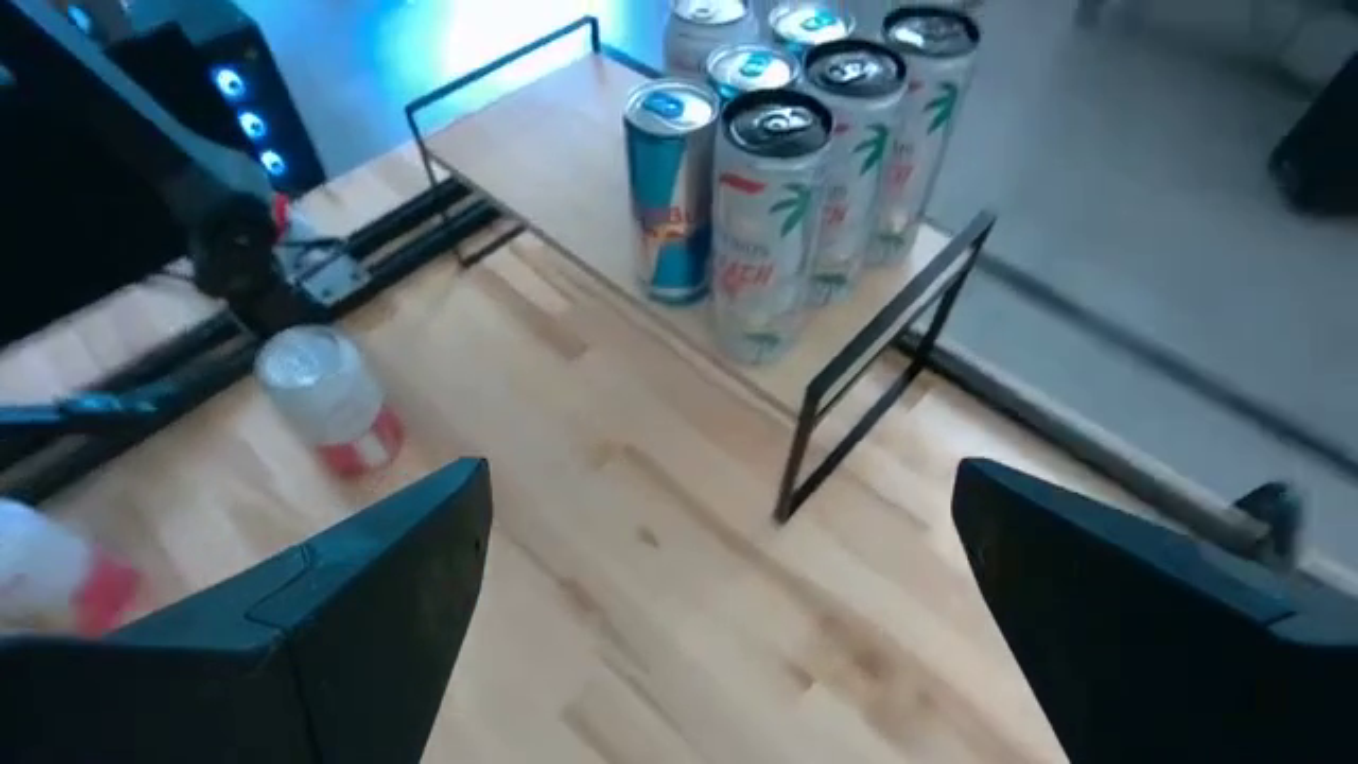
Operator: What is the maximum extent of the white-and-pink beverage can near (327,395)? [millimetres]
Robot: 124
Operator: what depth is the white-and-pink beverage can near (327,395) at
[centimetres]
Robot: 47.2
